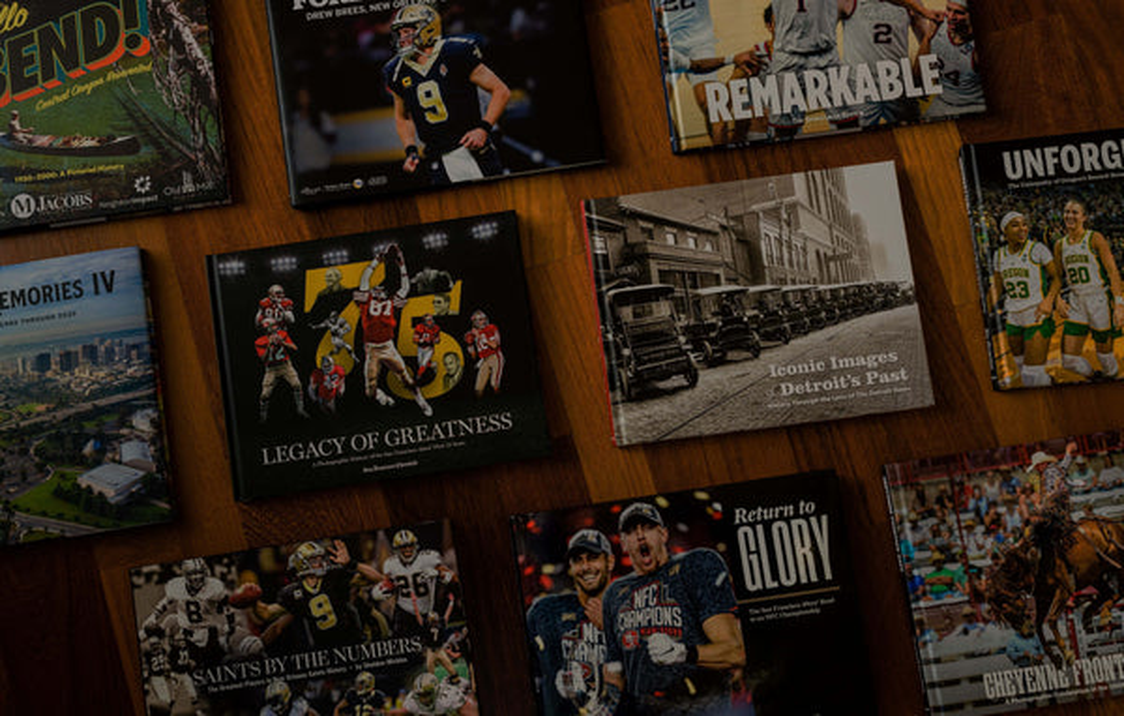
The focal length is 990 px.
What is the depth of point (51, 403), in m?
0.89
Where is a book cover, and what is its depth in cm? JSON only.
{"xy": [755, 304], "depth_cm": 89.8}
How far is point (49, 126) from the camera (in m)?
0.91
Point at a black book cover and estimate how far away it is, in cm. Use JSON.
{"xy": [377, 355], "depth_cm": 88.6}
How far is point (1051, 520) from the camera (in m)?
0.88
